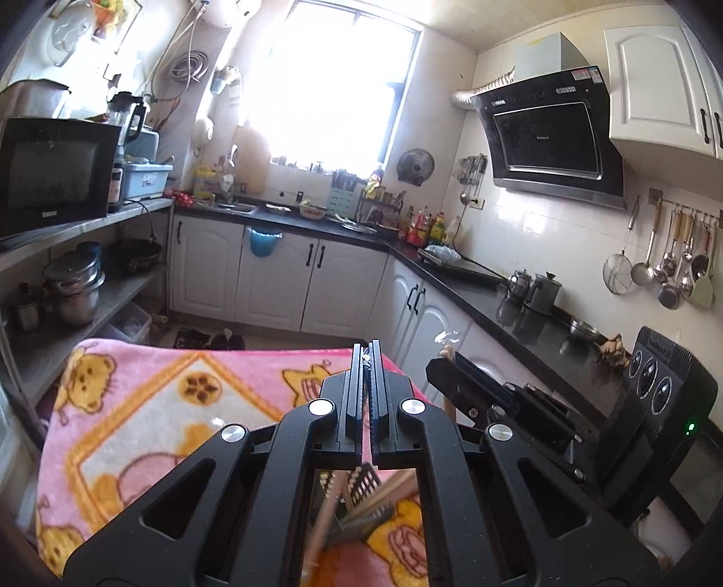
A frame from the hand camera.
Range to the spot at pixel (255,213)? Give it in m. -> ~1.44m
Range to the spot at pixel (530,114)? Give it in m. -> ~0.95m
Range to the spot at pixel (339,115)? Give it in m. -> ~1.82m
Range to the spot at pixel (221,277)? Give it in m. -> ~1.41m
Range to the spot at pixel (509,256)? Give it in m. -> ~1.40m
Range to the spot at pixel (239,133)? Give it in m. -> ~1.58m
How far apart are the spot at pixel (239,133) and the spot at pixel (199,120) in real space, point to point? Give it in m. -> ~0.34m
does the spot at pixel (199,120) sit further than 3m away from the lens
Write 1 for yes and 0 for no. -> 0
